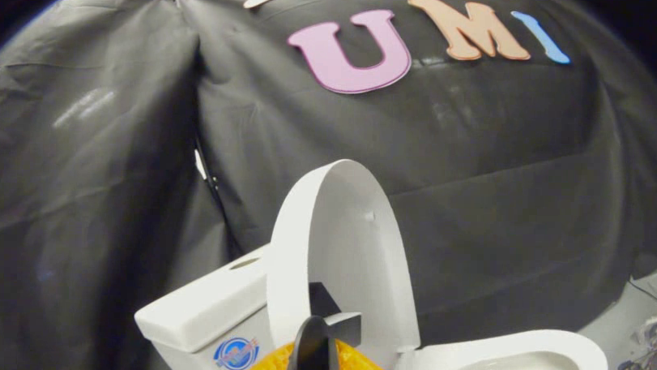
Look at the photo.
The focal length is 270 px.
depth to pixel (428, 287) (cm): 59.7
distance from pixel (428, 287) to pixel (223, 95) (cm): 80.6
pixel (471, 185) distance from lens (cm): 59.8
distance camera to pixel (243, 53) (cm): 67.1
